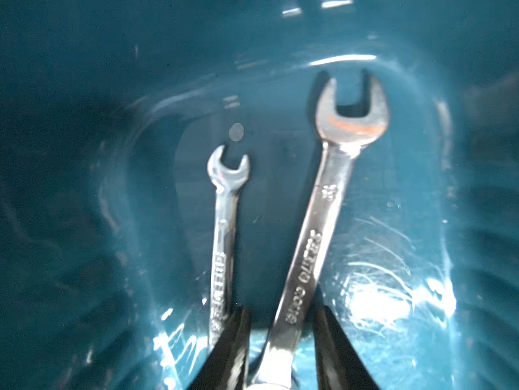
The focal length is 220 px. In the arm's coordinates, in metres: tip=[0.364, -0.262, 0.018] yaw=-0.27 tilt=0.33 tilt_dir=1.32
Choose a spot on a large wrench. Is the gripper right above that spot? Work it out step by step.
Large wrench: pixel (326, 209)
Spot straight below the gripper: (284, 315)
Gap right in the picture ≈ 0.017 m
Gap up in the picture ≈ 0.044 m
Picture right, in the arm's axes = (cos(yaw), sin(yaw)) = (cos(-0.27), sin(-0.27)) = (0.964, -0.267)
Picture up, in the arm's axes = (-sin(yaw), cos(yaw)) = (0.267, 0.964)
Move = gap right × picture right + gap up × picture up = 0.017 × (0.964, -0.267) + 0.044 × (0.267, 0.964) = (0.028, 0.038) m
Goal = tip + move = (0.364, -0.262) + (0.028, 0.038) = (0.392, -0.224) m
Distance to move = √(0.028² + 0.038²) = 0.047 m
Lined up (within 0.02 m)? 0.047 ≥ 0.02, so no
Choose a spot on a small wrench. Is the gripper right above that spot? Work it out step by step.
Small wrench: pixel (225, 219)
Spot straight below the gripper: (284, 315)
Gap right in the picture ≈ -0.025 m
Gap up in the picture ≈ 0.040 m
Picture right, in the arm's axes = (cos(yaw), sin(yaw)) = (cos(-0.27), sin(-0.27)) = (0.964, -0.267)
Picture up, in the arm's axes = (-sin(yaw), cos(yaw)) = (0.267, 0.964)
Move = gap right × picture right + gap up × picture up = -0.025 × (0.964, -0.267) + 0.040 × (0.267, 0.964) = (-0.013, 0.045) m
Goal = tip + move = (0.364, -0.262) + (-0.013, 0.045) = (0.351, -0.217) m
Distance to move = √((-0.013)² + 0.045²) = 0.047 m
Lined up (within 0.02 m)? 0.047 ≥ 0.02, so no
